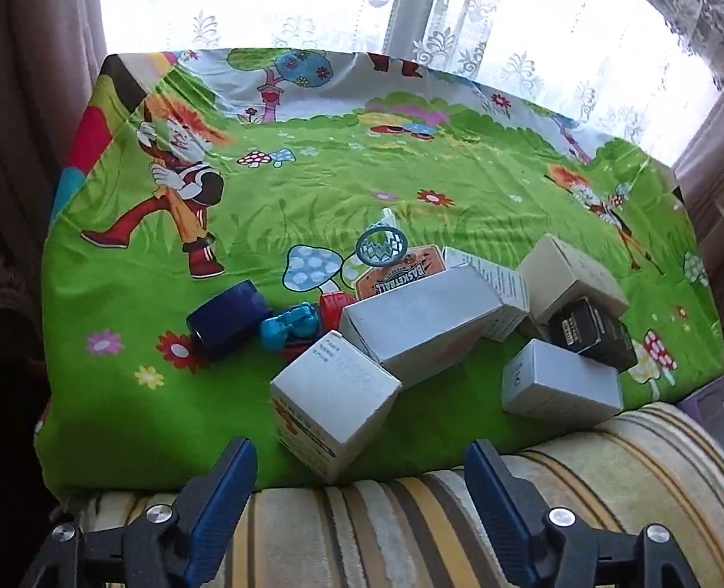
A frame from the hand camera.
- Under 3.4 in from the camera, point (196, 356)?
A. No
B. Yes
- A
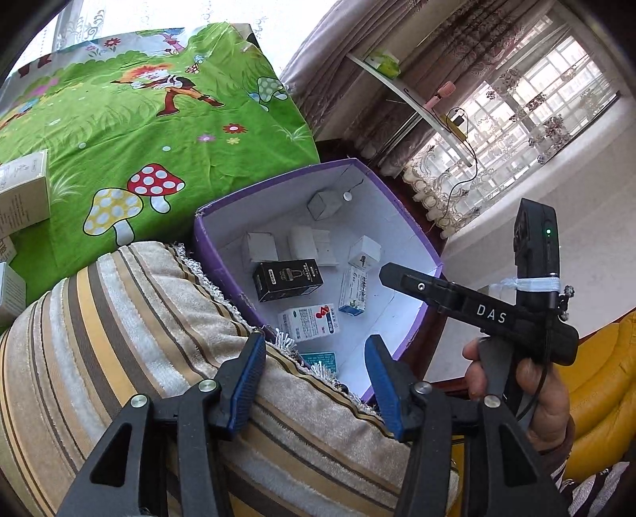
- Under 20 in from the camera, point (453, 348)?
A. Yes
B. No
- B
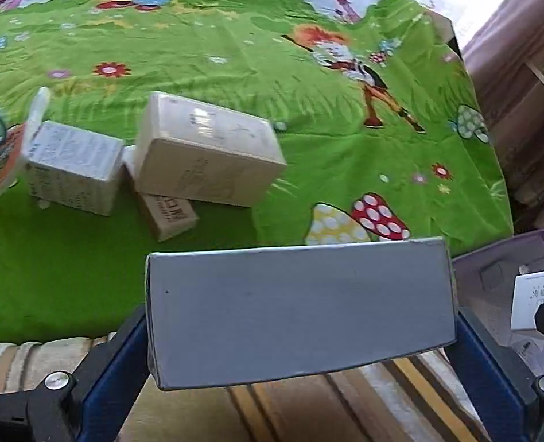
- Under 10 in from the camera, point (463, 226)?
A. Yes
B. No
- B
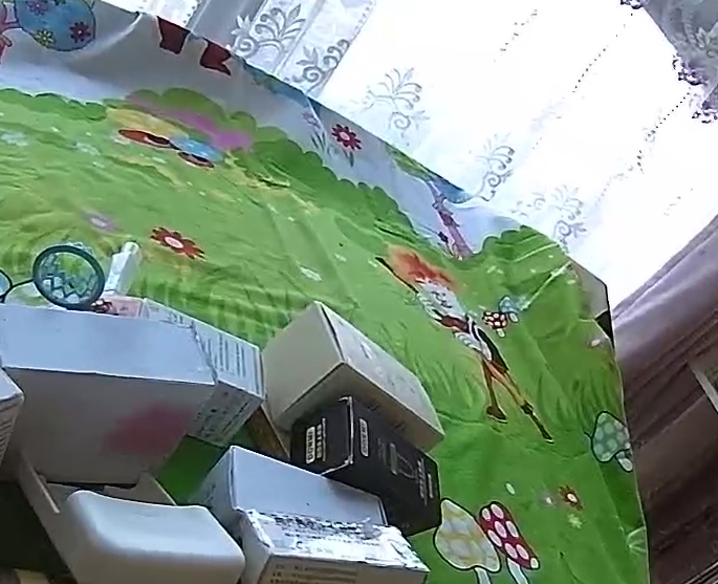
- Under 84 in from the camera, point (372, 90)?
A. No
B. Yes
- B
